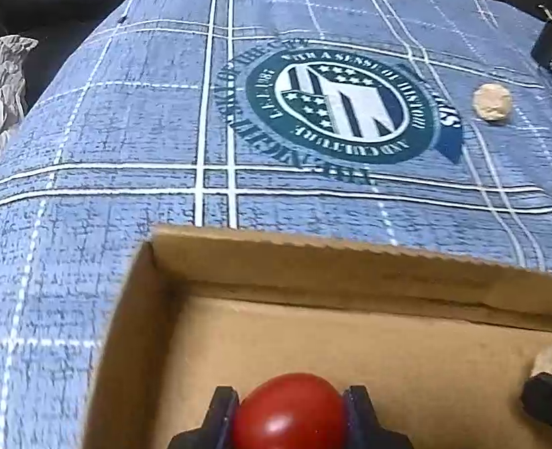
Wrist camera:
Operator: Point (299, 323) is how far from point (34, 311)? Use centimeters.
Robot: Measured point to point, point (34, 311) and point (299, 323) are 10.1 centimeters apart.
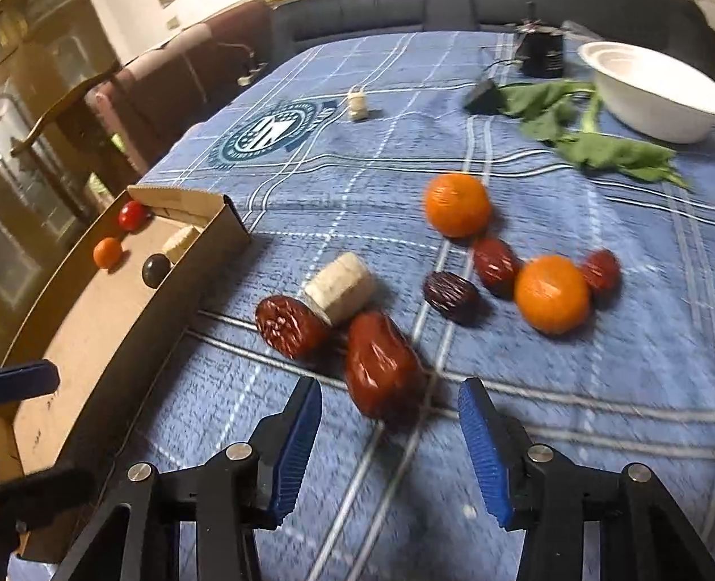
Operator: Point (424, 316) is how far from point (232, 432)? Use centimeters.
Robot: Measured point to point, point (232, 432) and point (424, 316) are 10.8 centimeters apart.
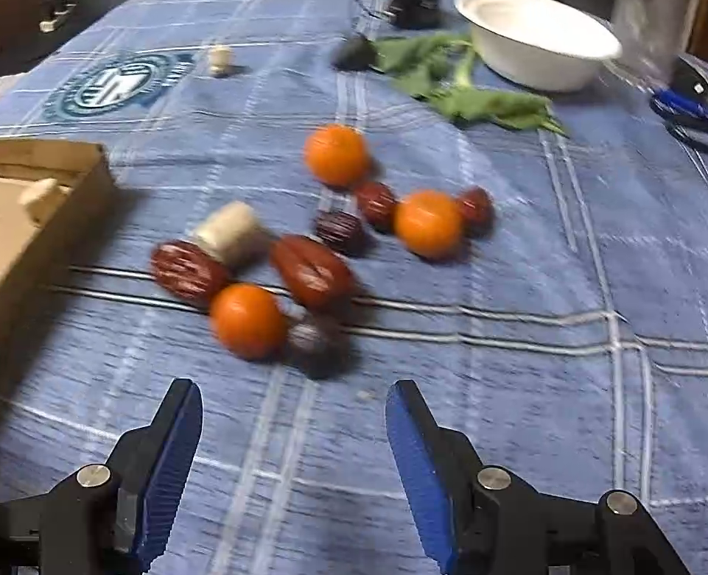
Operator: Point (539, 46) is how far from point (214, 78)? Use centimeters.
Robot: Measured point to point, point (214, 78) and point (539, 46) are 26.3 centimeters apart.
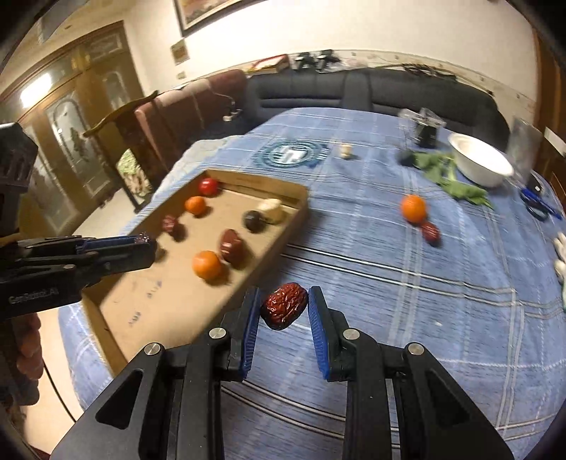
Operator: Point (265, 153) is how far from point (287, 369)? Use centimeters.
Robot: Measured point to point, point (287, 369) and point (265, 153) are 39.1 centimeters apart.
